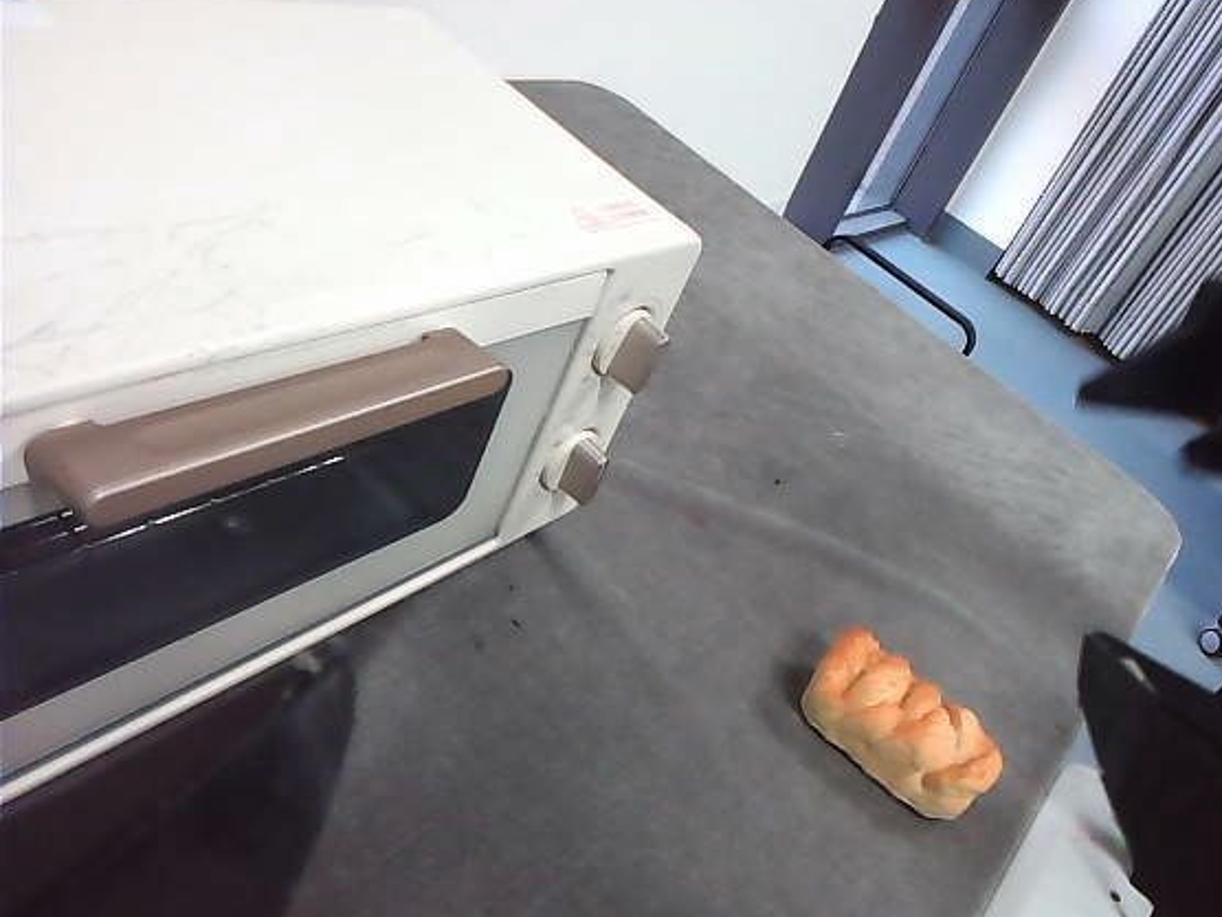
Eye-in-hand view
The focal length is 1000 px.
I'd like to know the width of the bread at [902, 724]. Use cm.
5.8

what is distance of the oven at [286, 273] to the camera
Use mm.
299

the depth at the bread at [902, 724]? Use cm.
51.0

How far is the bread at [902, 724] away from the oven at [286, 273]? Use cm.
36.5

